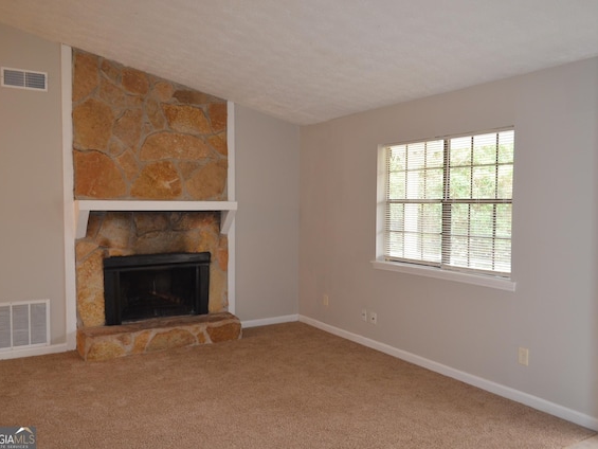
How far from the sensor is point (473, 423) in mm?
3069

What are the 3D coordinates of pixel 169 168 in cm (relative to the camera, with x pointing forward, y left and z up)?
(495, 125, 54)

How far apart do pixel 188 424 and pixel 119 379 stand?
3.39 feet

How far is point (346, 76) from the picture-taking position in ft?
13.0

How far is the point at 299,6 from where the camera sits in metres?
3.01

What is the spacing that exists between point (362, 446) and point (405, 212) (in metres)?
2.18

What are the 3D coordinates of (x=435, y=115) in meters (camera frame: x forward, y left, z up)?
(4.00, -1.09, 0.86)

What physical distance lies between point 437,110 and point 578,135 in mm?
1172

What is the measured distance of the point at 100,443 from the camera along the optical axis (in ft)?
9.22

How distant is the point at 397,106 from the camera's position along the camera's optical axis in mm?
4364

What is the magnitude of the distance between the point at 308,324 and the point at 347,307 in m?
0.72

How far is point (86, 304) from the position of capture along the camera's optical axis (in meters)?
4.60

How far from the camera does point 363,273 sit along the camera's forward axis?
4806 millimetres

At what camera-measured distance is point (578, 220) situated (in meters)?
3.05

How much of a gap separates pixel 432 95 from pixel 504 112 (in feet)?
2.27

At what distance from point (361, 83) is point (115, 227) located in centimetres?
258

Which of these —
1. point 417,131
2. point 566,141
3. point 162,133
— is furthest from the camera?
point 162,133

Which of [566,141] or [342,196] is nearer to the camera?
[566,141]

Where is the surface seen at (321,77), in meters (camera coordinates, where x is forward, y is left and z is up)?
(4.08, -0.18, 1.18)

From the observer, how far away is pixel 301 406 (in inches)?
131

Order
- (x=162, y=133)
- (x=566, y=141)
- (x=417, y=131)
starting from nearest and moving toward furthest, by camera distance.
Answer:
(x=566, y=141), (x=417, y=131), (x=162, y=133)

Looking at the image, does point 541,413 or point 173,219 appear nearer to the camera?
point 541,413

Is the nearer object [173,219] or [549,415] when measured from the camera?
[549,415]
